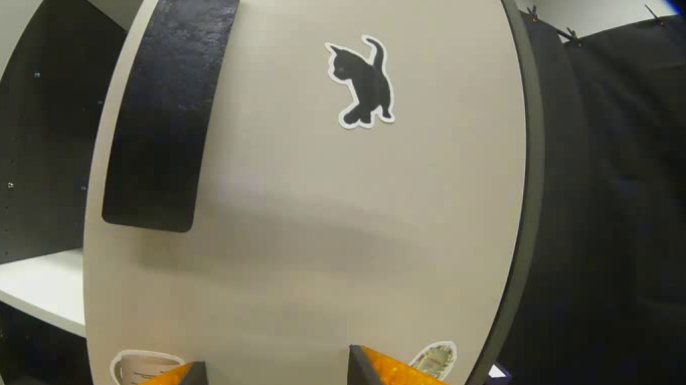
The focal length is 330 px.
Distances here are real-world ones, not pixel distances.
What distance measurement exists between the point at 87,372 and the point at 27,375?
10.8 centimetres

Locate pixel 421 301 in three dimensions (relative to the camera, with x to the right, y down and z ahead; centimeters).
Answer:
(4.7, 6.7, 16.8)

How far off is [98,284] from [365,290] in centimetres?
13.6

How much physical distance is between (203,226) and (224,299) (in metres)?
0.04

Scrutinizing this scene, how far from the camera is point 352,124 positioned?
0.507 ft

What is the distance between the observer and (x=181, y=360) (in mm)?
127

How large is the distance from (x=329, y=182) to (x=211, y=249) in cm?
6.5

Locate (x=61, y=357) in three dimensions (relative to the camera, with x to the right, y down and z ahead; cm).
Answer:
(-44.9, 30.8, 30.7)

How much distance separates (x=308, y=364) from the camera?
0.15 meters

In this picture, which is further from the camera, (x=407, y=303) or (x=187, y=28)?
(x=407, y=303)

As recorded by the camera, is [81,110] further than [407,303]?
Yes

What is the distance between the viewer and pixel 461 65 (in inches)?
6.99

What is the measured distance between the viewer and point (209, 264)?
5.26 inches

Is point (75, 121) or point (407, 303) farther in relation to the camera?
point (75, 121)

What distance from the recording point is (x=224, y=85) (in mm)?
135

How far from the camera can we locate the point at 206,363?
0.13m

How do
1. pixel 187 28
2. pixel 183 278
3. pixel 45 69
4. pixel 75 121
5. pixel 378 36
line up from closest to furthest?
pixel 187 28
pixel 183 278
pixel 378 36
pixel 45 69
pixel 75 121

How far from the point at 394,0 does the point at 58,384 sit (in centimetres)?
63.1

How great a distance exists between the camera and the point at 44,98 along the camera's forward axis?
27.0cm

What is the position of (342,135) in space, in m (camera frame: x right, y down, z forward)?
(0.001, -0.031, 0.153)

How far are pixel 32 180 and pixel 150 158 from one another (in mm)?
373

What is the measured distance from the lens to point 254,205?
5.51 inches

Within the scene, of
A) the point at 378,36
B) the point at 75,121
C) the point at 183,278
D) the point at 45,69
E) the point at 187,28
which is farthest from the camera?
the point at 75,121
